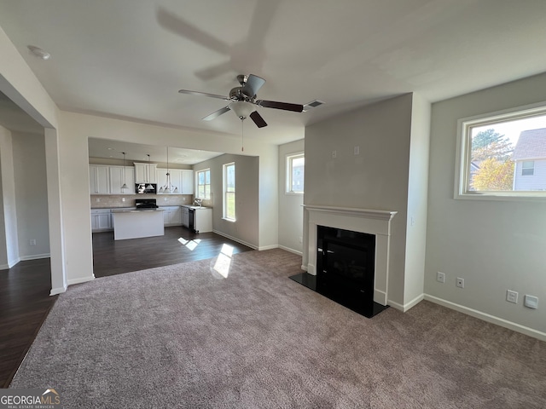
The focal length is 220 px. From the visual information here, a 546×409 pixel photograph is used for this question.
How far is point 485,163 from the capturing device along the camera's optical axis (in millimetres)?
2580

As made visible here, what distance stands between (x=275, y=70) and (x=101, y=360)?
305 centimetres

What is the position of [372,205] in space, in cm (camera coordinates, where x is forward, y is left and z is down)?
(302, -135, 2)

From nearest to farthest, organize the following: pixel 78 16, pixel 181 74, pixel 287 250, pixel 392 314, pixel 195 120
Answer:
pixel 78 16 → pixel 181 74 → pixel 392 314 → pixel 195 120 → pixel 287 250

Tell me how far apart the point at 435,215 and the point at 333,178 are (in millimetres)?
1446

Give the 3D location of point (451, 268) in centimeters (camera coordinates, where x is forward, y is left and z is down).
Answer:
(282, -226, 81)

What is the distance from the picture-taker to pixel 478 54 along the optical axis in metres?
1.87

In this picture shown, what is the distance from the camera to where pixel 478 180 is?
2.64m

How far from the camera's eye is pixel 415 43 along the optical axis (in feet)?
5.78

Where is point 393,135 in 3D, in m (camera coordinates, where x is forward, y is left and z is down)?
(2.77, -1.50, -0.86)

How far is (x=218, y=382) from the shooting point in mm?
1703

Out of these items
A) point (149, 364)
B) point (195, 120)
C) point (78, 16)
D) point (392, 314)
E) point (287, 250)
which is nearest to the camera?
point (78, 16)

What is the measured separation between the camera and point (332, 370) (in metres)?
1.83

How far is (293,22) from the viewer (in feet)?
5.08

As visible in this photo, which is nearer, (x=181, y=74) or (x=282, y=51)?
(x=282, y=51)

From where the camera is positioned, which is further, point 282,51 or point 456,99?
point 456,99

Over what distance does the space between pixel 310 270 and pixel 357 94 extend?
9.16 feet

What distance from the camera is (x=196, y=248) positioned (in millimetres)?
5656

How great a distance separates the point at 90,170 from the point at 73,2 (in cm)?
765

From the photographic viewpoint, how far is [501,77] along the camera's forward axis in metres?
2.24

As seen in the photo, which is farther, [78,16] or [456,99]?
[456,99]

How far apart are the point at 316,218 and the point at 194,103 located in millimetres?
2497

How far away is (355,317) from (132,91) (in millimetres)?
3725
